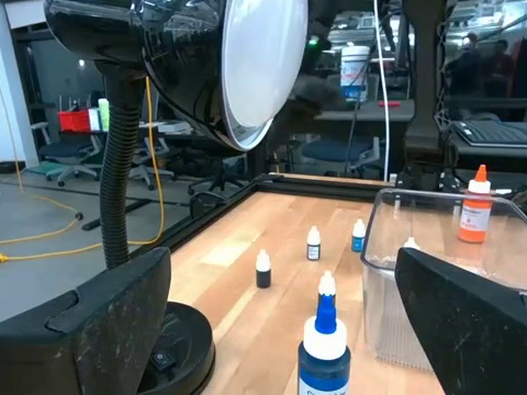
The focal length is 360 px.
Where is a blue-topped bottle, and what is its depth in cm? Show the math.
Position in the image: (323, 350)
Endpoints: (303, 340), (346, 341)
Size in the image = √((346 - 303)² + (341 - 340)²) = 43 px
Real size ≈ 2.6 cm
Depth = focal length · real size / size in the image = 360 · 2.6 / 43 = 21.8 cm
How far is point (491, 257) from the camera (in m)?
0.451
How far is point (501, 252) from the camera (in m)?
0.427
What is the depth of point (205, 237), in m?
0.590
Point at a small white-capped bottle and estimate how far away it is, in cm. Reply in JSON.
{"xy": [313, 236], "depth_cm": 51.9}
